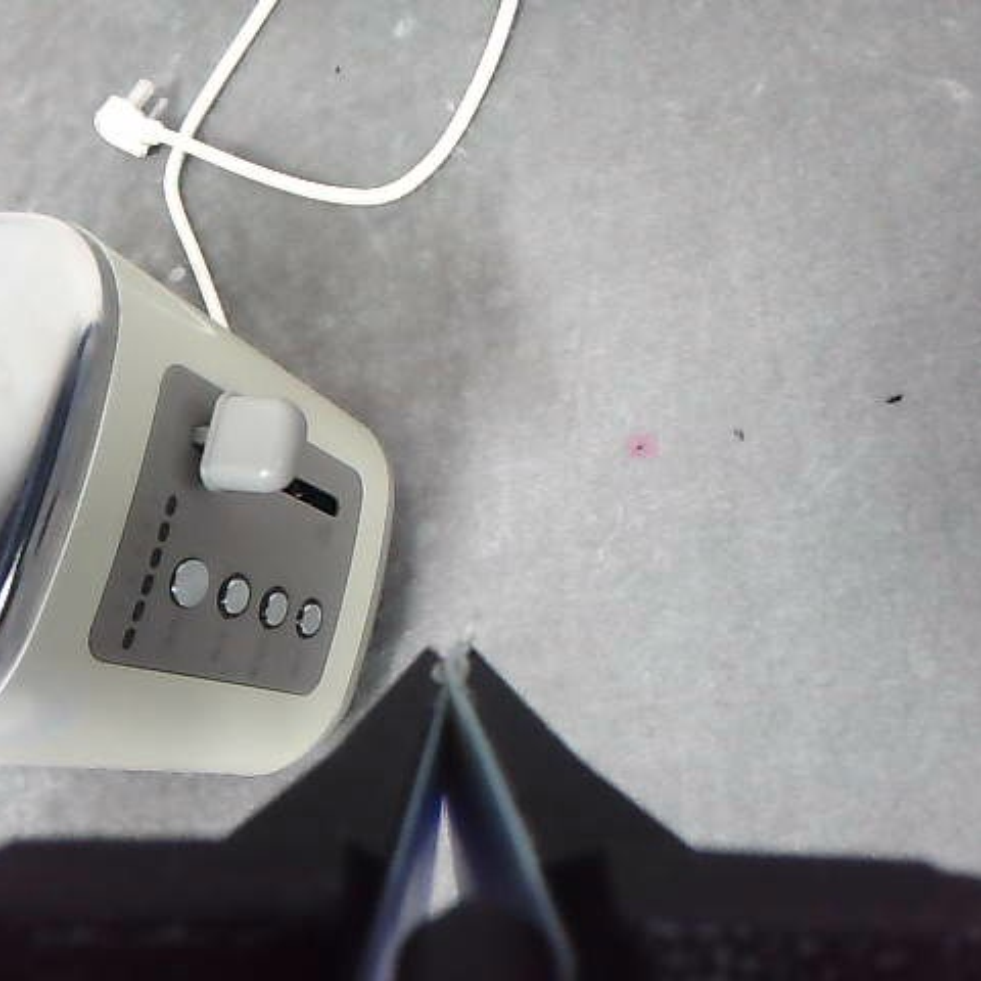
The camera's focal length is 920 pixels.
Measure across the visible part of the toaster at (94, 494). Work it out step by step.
True span ≈ 14.8 cm
Endpoints: (94, 238), (94, 765)
Apparent span = 765 − 238 = 527 px
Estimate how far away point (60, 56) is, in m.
0.58
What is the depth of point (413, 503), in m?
0.38
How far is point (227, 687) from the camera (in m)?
0.29
